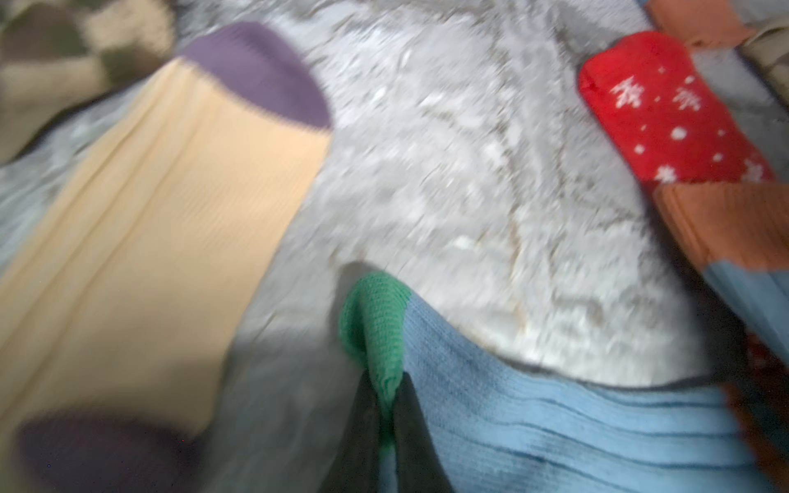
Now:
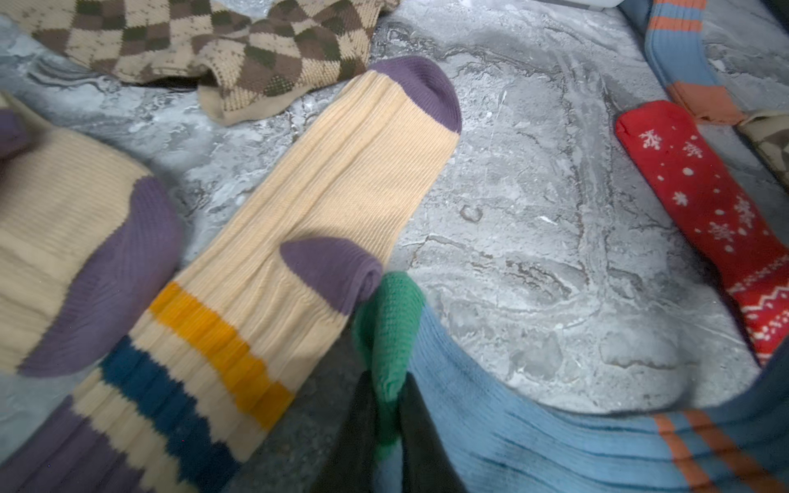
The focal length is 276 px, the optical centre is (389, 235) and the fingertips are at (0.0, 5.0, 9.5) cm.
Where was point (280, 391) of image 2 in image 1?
out of view
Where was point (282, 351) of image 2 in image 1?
out of view
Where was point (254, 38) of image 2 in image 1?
out of view
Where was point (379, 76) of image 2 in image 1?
[184, 66]
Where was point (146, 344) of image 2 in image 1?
out of view
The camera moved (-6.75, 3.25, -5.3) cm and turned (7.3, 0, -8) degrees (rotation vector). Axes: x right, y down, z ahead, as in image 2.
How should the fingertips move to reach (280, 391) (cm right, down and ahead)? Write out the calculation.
Match in image 1: out of view, so can't triangulate
Estimated depth ≈ 10.5 cm
Right of the camera ≈ -4.2 cm
Down from the camera ≈ 5.6 cm
From the fingertips = (right, down, depth) - fingertips = (-4.2, 5.6, 10.5) - (0.0, 5.0, 9.5) = (-4.2, 0.6, 1.0) cm
Between the fingers? maybe
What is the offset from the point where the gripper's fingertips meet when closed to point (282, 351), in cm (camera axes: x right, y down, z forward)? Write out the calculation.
Match in image 1: out of view, so can't triangulate
Estimated depth ≈ 11.1 cm
Right of the camera ≈ -4.3 cm
Down from the camera ≈ 4.4 cm
From the fingertips = (right, down, depth) - fingertips = (-4.3, 4.4, 11.1) - (0.0, 5.0, 9.5) = (-4.3, -0.6, 1.6) cm
Between the fingers? no
